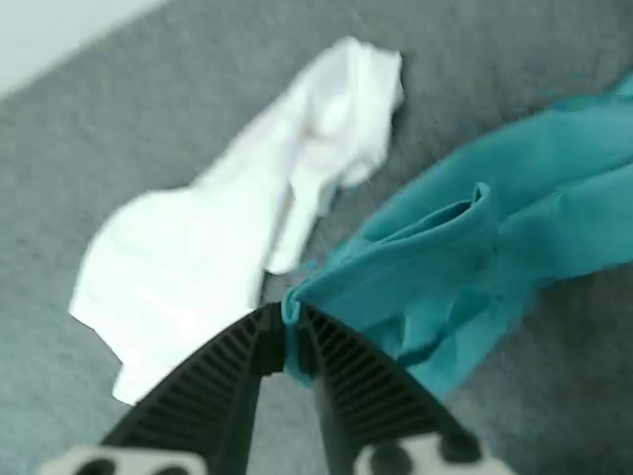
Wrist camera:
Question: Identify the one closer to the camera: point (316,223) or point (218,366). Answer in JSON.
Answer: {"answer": "point (218,366)"}

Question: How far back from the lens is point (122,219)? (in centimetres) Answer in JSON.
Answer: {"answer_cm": 35.7}

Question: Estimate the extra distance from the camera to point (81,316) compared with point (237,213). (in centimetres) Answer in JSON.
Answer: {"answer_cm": 6.1}

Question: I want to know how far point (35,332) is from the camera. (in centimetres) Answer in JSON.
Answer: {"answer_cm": 39.0}

